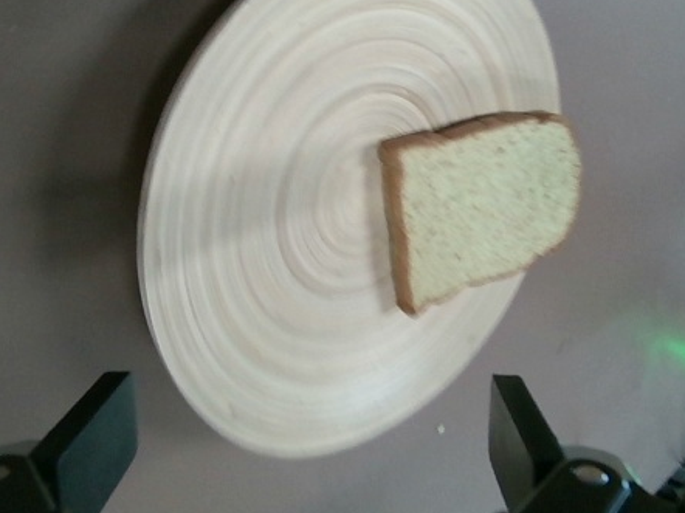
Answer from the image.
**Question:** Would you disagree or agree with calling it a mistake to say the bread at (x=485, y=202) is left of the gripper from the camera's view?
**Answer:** Agree

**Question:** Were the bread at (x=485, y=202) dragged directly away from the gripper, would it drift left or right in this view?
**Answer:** Right

